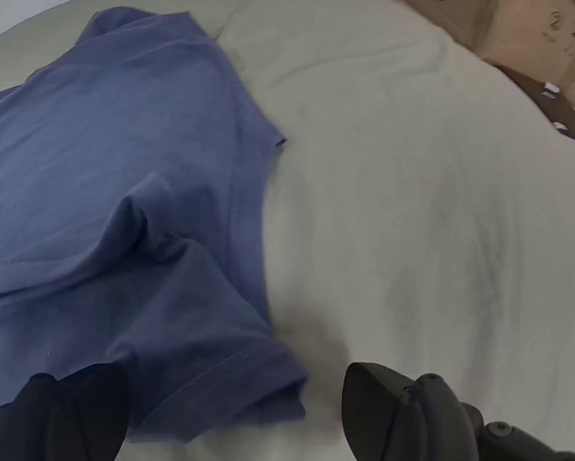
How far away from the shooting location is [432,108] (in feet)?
0.758

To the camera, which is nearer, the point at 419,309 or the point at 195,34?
the point at 419,309

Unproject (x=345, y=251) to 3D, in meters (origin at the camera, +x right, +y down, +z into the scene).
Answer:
(0.030, 0.011, 0.147)

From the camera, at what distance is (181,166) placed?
16.3 centimetres

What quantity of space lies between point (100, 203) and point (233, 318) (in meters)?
0.107

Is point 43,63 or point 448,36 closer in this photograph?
point 43,63

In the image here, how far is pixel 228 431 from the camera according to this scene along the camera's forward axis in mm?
114

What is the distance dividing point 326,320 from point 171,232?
11.3 centimetres

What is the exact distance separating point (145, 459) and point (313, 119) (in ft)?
0.731

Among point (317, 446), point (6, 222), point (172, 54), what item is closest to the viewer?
point (317, 446)

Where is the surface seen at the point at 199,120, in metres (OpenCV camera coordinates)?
(-0.060, -0.079, 0.188)

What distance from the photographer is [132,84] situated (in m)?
0.214

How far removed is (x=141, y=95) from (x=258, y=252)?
176 mm

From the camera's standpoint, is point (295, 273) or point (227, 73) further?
point (227, 73)

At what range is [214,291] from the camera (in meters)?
0.164

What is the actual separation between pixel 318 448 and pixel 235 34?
0.362 metres

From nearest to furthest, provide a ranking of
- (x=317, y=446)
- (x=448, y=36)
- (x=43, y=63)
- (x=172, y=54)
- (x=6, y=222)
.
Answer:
(x=317, y=446) → (x=6, y=222) → (x=172, y=54) → (x=43, y=63) → (x=448, y=36)

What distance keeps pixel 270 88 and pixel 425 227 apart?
0.504 feet

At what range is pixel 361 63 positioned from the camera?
10.09 inches

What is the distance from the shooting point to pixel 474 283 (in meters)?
0.147

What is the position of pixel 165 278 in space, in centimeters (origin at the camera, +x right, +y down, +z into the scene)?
(-7.6, 3.0, 16.7)

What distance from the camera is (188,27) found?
23.3 cm

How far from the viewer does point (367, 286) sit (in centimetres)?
13.9
